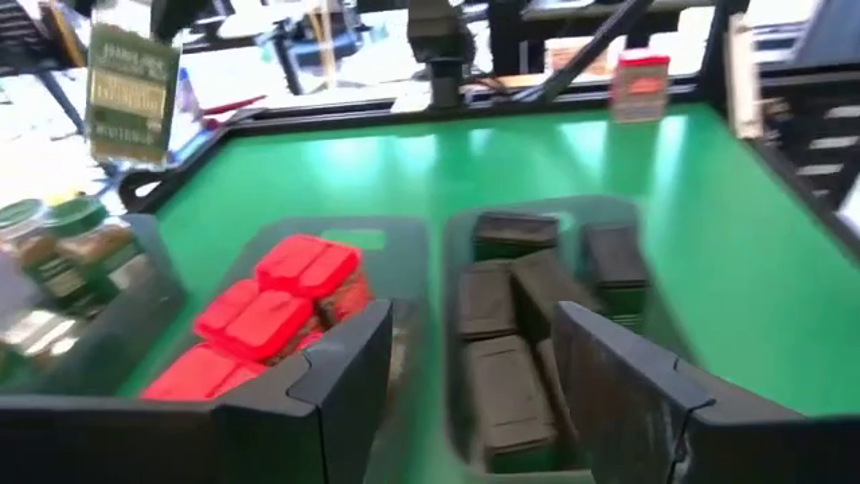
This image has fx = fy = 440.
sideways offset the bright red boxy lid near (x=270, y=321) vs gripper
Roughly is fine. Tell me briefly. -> Probably 11 centimeters left.
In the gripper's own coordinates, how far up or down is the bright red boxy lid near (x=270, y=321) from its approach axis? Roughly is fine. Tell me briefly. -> Move the gripper 7 centimeters down.
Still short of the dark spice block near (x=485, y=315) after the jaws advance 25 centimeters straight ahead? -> no
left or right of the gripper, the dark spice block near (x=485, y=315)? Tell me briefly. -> Right, judging by the image.
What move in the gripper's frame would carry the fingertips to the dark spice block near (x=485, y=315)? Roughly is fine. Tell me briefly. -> You'd move 2 centimeters right, 6 centimeters down and 11 centimeters forward.
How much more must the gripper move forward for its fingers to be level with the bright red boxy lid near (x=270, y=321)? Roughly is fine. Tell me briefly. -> It's 13 centimeters.
